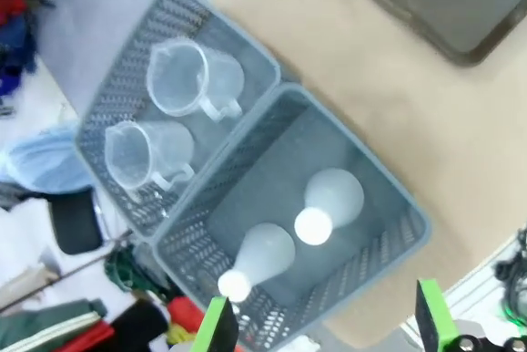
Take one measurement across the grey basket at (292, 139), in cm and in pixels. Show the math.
Physical size ≈ 22.1 cm
Edge pixels: (216, 160), (352, 296)
Apparent size = √((352 − 216)² + (296 − 160)²) = 192 px
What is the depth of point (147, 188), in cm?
50.6
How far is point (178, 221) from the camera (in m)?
0.43
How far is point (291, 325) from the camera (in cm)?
43.9
